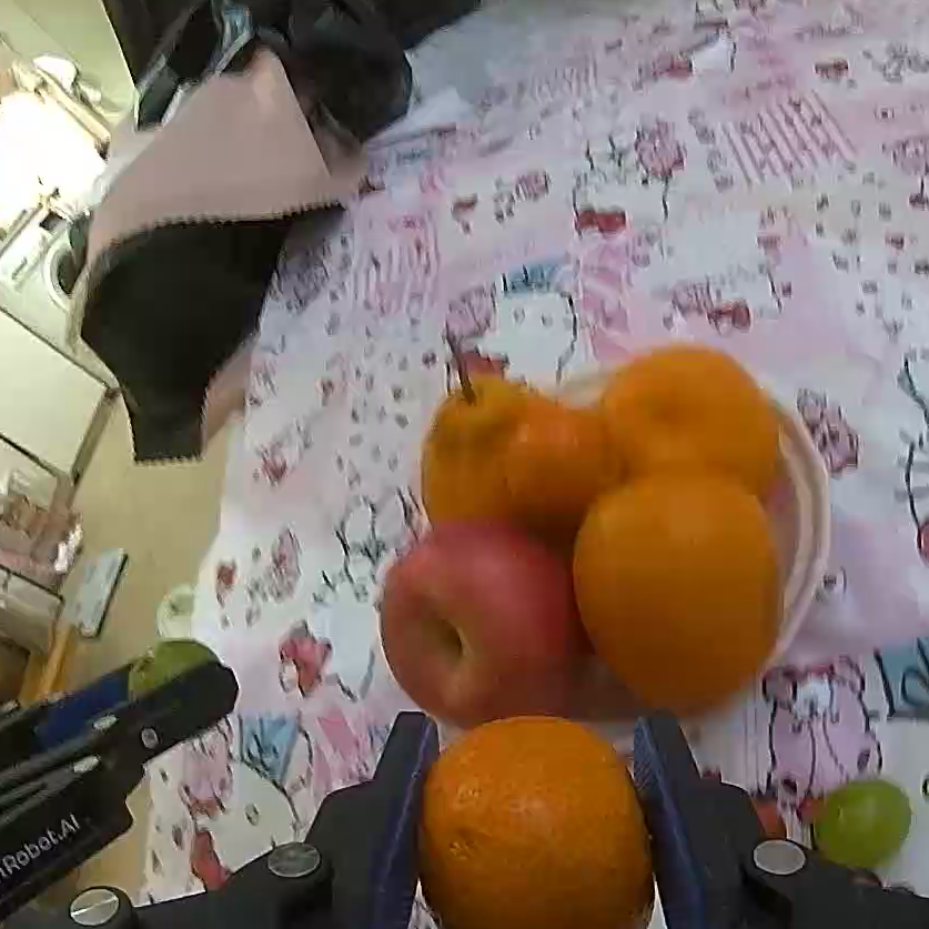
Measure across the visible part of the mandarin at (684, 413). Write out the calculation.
True span ≈ 7.4 cm
Opposite edges: (601, 398), (778, 430)
Span in the image = √((778 − 601)² + (430 − 398)²) = 180 px
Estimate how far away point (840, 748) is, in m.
0.227
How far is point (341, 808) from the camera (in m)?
0.091
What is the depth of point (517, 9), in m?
0.953
